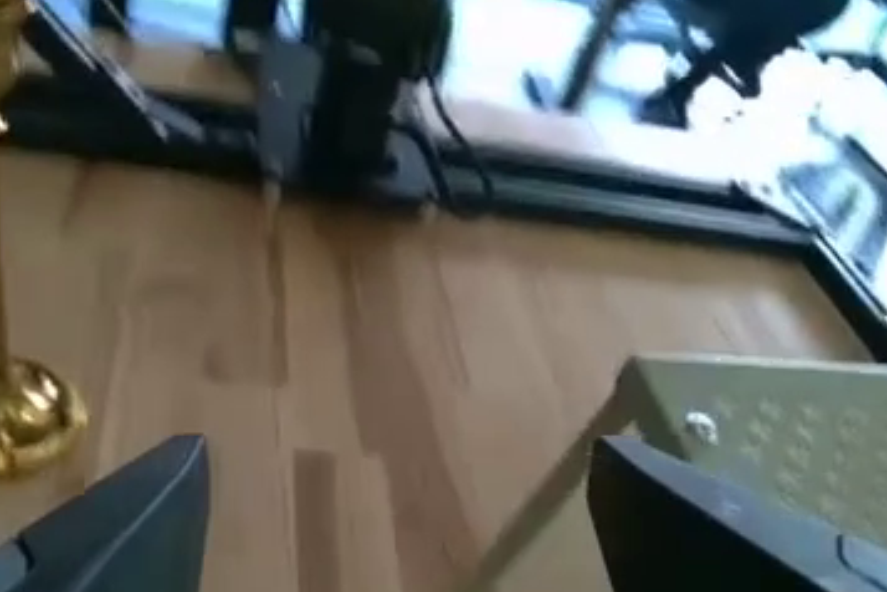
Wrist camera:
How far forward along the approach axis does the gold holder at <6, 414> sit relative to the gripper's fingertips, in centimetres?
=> 21.1 centimetres along the approach axis.
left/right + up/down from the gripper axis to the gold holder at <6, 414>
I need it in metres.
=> It's 0.153 metres left and 0.098 metres down.
